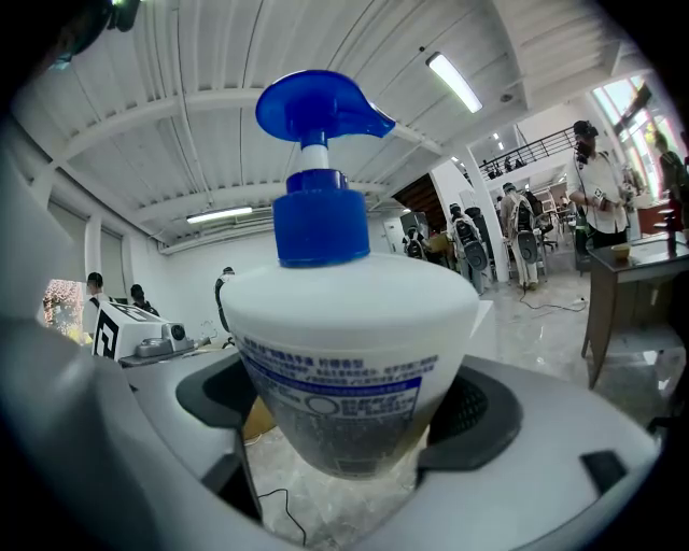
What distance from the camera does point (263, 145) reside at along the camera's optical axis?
66.50 inches

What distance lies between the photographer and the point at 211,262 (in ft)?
10.78

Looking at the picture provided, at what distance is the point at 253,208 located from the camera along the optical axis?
125.12 inches

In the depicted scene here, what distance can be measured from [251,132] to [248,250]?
2.87 m

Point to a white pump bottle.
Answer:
(350, 345)

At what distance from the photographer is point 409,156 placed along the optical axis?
2.81 metres

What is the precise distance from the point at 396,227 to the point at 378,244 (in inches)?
50.19

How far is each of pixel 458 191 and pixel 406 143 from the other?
8.029ft

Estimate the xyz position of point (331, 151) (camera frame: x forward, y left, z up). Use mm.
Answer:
(2234, 181, 1938)

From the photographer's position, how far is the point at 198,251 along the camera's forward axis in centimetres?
315.6

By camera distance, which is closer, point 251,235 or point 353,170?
point 353,170

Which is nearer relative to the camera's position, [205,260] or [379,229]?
[205,260]

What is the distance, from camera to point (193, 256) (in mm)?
3078

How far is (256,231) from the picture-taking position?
3.88 m

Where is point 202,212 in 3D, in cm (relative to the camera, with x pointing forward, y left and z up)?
(240.8, 262.2, 114.1)

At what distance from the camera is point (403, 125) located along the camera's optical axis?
6.198ft

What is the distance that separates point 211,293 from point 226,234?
1.42m

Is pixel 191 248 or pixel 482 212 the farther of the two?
pixel 191 248
